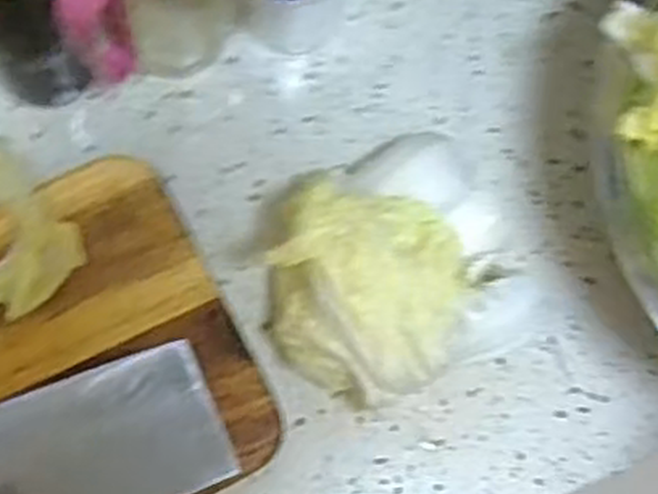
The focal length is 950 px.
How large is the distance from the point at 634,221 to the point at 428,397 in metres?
0.156

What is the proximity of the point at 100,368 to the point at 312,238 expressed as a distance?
0.146 m

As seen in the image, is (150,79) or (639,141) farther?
(150,79)

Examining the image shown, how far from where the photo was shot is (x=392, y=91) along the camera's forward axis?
612 mm

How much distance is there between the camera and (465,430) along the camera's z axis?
0.564 metres

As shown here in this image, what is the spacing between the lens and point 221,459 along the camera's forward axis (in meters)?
0.526

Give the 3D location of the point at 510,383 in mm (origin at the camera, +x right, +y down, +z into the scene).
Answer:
(110, 83, 573)

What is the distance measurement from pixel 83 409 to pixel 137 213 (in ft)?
0.377

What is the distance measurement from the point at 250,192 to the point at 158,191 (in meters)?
0.058

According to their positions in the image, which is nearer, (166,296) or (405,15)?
(166,296)

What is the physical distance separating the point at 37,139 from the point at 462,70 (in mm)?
265

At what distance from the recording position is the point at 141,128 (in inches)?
22.90

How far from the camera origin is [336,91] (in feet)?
1.998

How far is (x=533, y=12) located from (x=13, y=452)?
42.0 cm

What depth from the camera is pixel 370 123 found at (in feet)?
1.987

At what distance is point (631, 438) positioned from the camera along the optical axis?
572mm

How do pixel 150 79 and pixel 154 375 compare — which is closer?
pixel 154 375

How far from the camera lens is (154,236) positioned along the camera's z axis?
0.547 metres

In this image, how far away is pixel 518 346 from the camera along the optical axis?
57.7 centimetres

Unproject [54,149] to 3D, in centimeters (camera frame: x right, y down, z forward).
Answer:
(-16.4, -5.7, 57.5)

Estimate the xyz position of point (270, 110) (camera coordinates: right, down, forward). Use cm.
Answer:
(-3.7, -8.2, 60.1)
